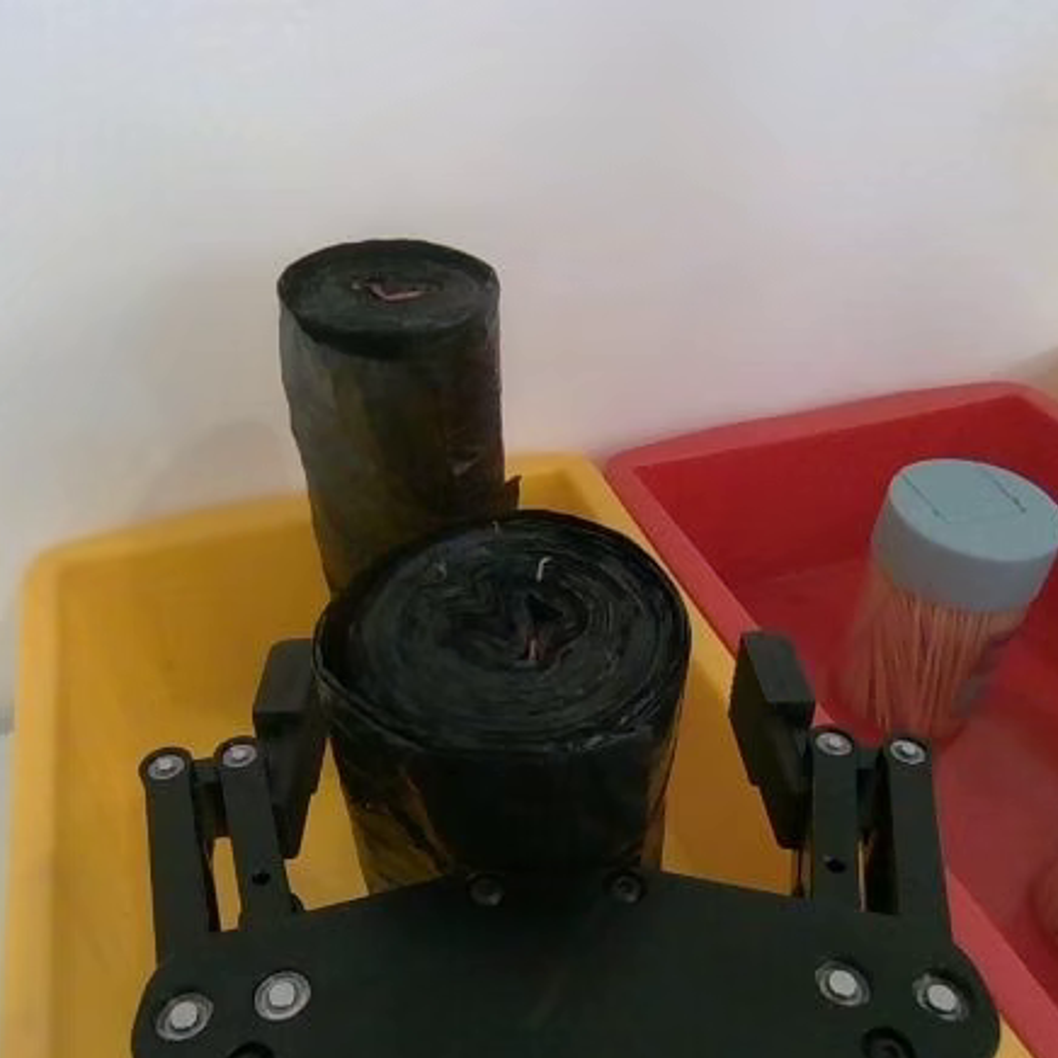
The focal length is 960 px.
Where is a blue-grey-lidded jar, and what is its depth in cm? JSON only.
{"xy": [971, 535], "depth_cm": 28.2}
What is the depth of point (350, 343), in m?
0.193
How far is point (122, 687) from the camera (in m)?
0.300
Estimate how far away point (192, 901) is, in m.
0.124
